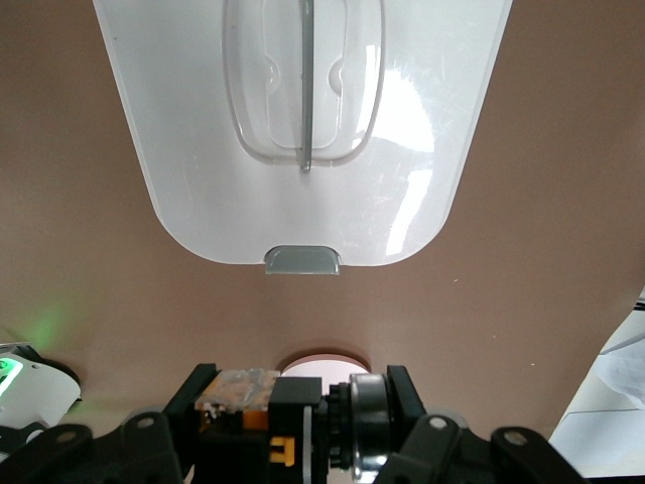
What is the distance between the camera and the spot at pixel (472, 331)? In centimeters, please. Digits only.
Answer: 65.2
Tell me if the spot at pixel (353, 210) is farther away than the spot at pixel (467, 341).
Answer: No.
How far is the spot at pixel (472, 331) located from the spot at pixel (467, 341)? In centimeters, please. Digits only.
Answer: 2.8
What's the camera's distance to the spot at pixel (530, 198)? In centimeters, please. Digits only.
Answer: 48.7
